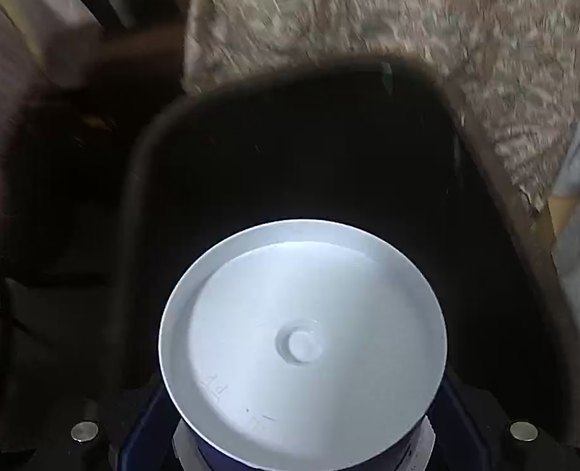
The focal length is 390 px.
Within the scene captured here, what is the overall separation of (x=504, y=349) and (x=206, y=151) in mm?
230

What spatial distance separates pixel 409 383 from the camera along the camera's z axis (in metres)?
0.071

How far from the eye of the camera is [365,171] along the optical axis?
0.302 metres

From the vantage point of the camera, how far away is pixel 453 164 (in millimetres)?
217

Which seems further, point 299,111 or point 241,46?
point 241,46

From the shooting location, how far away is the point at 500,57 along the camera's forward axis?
422 millimetres

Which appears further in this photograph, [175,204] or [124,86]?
[124,86]

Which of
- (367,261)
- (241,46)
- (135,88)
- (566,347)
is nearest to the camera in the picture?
(367,261)

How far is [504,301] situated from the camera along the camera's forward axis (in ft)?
0.568

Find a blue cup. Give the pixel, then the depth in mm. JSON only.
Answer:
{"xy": [303, 356], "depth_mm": 76}

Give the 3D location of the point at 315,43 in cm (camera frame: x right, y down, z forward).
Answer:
(3.1, -24.9, 46.9)

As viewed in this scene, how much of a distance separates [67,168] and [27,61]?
0.642 metres

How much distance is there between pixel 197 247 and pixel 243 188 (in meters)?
0.063

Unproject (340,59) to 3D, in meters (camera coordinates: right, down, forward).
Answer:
(0.033, -0.121, 0.250)

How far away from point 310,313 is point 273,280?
0.012 m

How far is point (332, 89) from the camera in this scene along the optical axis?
10.09 inches

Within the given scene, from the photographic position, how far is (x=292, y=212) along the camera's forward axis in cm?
33.4

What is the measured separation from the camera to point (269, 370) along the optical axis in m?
0.074

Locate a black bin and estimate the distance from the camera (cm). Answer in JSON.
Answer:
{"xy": [507, 195], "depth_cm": 16.3}
